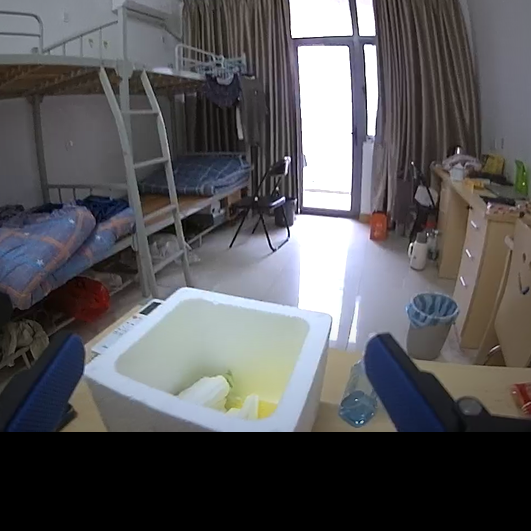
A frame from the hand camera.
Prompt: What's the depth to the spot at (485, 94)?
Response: Close to 8.6 ft.

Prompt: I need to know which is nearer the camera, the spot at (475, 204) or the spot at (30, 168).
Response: the spot at (475, 204)

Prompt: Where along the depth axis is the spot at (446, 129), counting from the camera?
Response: Approximately 9.9 ft.

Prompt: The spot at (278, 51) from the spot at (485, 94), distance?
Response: Roughly 7.3 ft in a straight line.

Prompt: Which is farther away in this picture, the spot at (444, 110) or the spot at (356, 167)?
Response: The spot at (356, 167), by depth.

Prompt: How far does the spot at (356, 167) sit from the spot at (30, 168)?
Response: I'd say 10.4 ft.

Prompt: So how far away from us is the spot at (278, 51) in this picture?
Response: 11.3 ft from the camera.

